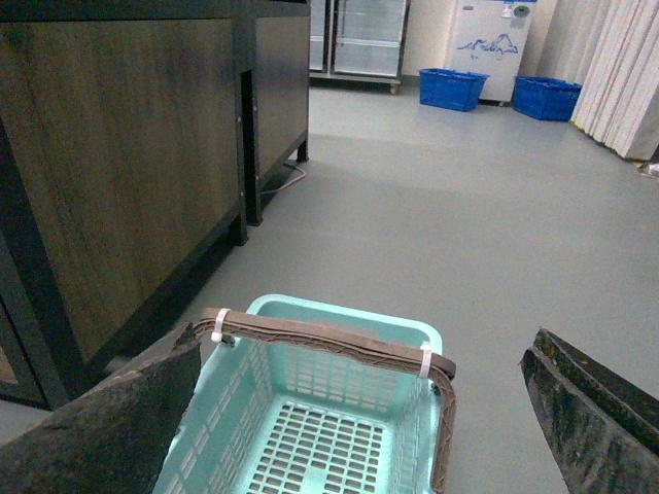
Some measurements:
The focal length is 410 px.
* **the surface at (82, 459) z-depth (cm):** 6.6
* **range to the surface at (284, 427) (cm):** 65.5
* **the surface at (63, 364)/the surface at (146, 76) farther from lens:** surface at (146, 76)
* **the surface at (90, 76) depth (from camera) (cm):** 50.4
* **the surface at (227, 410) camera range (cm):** 52.7
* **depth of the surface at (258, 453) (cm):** 61.2
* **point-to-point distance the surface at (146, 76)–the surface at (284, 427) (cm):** 58.5
